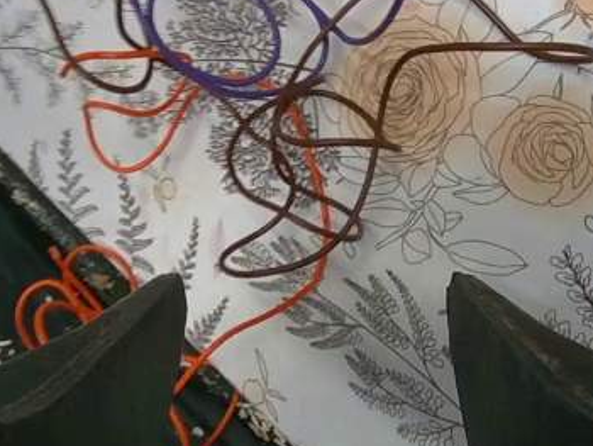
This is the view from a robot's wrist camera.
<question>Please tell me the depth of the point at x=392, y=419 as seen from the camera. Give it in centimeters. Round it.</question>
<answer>19</answer>
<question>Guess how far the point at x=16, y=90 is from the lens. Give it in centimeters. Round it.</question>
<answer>27</answer>
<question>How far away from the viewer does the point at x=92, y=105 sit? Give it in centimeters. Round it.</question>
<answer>25</answer>
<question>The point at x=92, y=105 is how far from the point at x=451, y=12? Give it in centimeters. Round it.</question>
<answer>14</answer>
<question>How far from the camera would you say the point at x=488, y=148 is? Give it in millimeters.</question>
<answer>166</answer>
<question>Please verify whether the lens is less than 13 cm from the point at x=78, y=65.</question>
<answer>nope</answer>
